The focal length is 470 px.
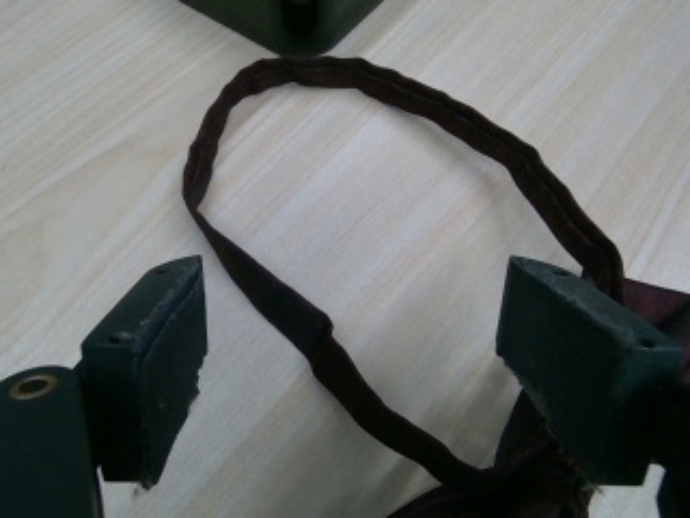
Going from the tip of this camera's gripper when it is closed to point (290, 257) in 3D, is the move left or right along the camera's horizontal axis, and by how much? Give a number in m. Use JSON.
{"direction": "left", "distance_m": 0.021}

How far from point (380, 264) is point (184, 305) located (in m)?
0.085

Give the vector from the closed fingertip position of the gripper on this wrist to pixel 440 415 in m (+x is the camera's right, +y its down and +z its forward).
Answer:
(0.026, 0.038, 0.024)

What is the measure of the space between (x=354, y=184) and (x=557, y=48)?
4.29 inches

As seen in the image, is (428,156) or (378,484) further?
(428,156)

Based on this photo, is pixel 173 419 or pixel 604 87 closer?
pixel 173 419

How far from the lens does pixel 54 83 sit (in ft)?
0.628

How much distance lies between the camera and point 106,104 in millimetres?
186

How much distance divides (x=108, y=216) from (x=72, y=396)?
0.118 meters

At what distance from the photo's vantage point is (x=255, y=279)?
152 millimetres

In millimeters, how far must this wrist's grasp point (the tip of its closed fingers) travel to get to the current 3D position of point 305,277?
45

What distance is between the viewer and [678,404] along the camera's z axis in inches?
2.73

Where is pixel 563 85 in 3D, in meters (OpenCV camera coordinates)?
(0.087, -0.069, 0.192)

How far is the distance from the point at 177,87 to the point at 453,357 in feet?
0.497

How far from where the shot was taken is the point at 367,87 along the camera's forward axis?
188 mm

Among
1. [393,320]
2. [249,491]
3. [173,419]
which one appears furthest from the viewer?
[393,320]

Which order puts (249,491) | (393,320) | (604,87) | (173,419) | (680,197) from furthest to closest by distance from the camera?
(604,87) → (680,197) → (393,320) → (249,491) → (173,419)

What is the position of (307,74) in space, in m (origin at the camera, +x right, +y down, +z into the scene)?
(-0.015, -0.074, 0.188)

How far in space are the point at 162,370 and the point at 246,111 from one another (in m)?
0.136

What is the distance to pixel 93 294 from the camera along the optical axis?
152 mm

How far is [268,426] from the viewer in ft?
0.446

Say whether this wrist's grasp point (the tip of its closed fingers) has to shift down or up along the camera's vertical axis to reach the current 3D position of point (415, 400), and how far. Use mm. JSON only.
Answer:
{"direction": "down", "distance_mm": 34}

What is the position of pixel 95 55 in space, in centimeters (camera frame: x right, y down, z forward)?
(-11.0, -9.0, 19.8)

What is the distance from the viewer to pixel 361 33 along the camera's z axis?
0.204 meters

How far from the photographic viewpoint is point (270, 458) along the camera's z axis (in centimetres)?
13.2

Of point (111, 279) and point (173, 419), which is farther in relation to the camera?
point (111, 279)

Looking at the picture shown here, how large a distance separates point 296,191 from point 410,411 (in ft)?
0.277
